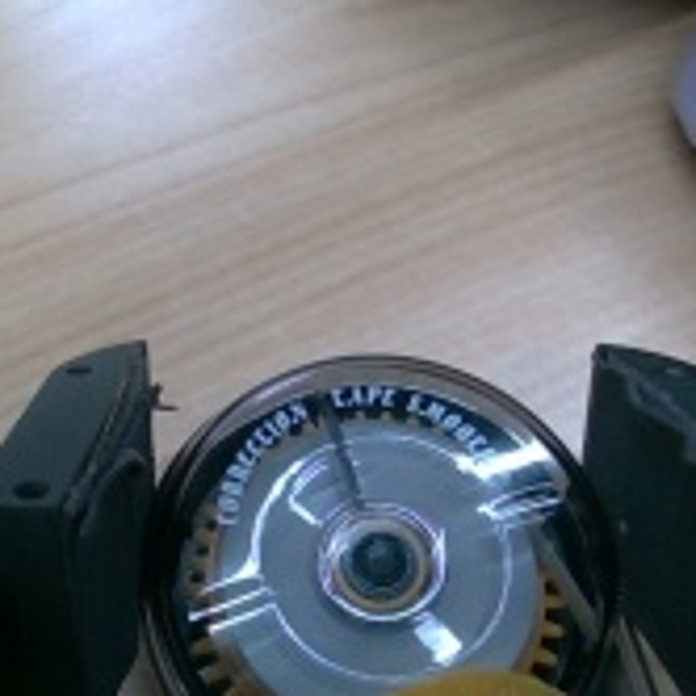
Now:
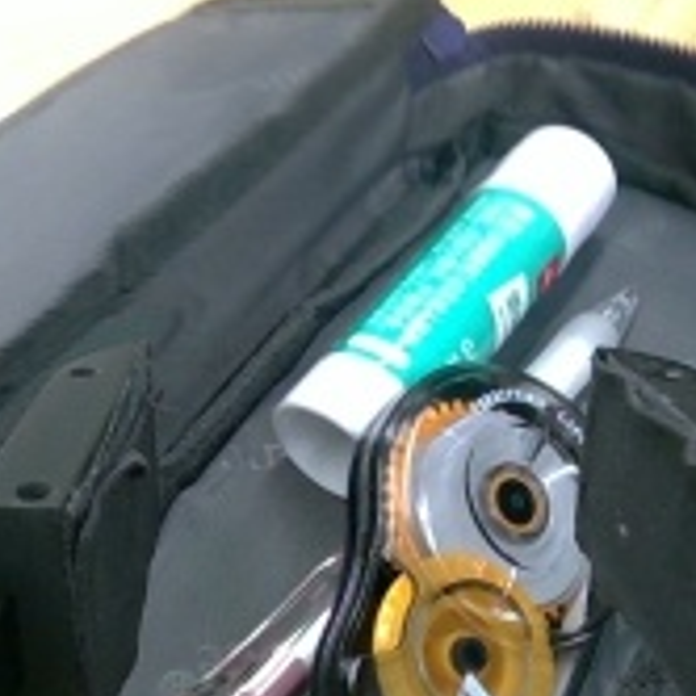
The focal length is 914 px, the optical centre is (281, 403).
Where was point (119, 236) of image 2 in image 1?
out of view
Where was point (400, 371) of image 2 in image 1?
out of view
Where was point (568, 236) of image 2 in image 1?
out of view
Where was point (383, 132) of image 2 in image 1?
out of view
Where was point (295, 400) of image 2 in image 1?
out of view
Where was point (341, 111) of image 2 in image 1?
out of view
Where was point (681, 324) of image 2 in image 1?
out of view
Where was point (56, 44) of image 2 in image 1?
out of view
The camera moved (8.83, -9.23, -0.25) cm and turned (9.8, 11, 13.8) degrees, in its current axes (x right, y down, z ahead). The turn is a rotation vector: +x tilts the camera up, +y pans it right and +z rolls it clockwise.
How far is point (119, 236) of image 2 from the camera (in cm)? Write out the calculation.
Same point in image 1: out of view, so can't triangulate
Depth by eye ≈ 16.3 cm
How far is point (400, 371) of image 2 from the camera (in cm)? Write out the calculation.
Same point in image 1: out of view, so can't triangulate
Depth by eye ≈ 16.5 cm
